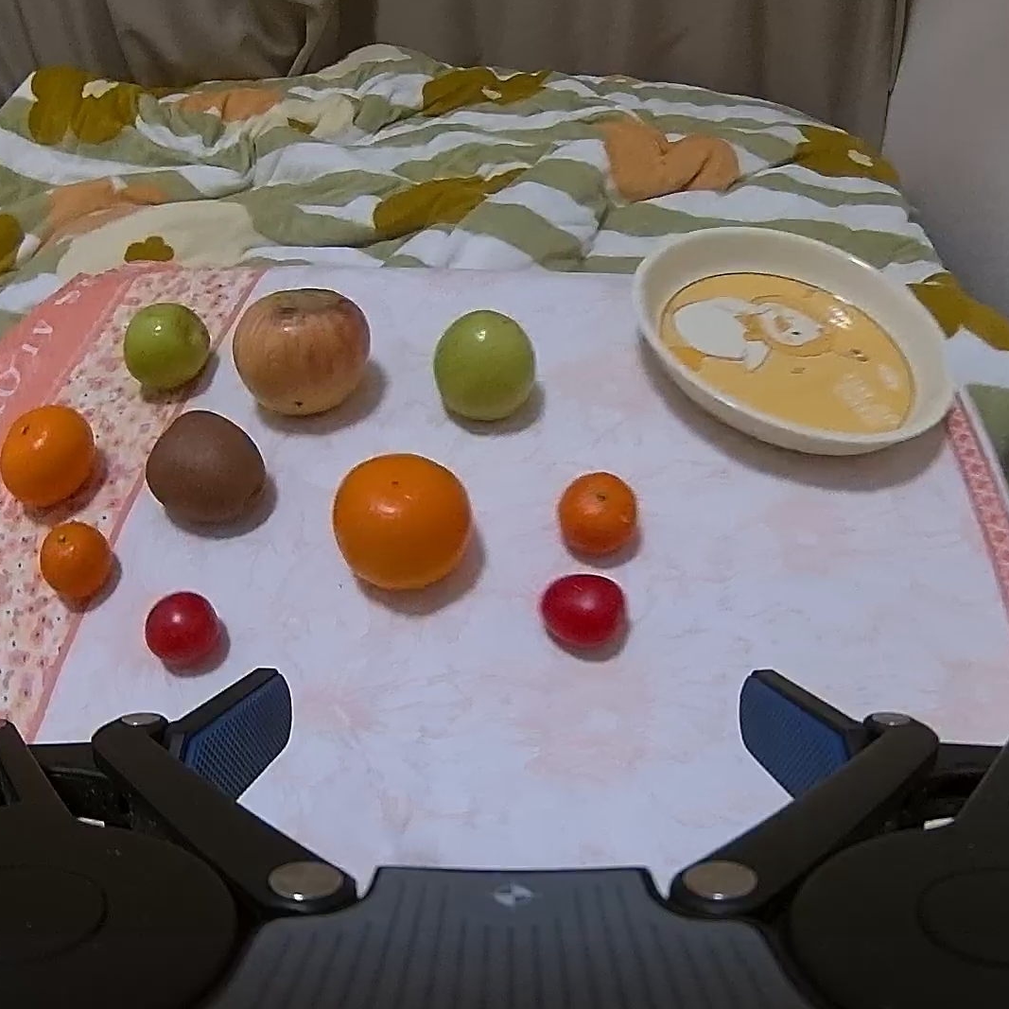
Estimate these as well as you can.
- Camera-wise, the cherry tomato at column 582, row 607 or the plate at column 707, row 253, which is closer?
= cherry tomato
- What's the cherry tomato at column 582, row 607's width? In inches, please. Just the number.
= 1.3
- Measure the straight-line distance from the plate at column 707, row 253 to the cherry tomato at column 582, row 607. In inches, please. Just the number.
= 11.1
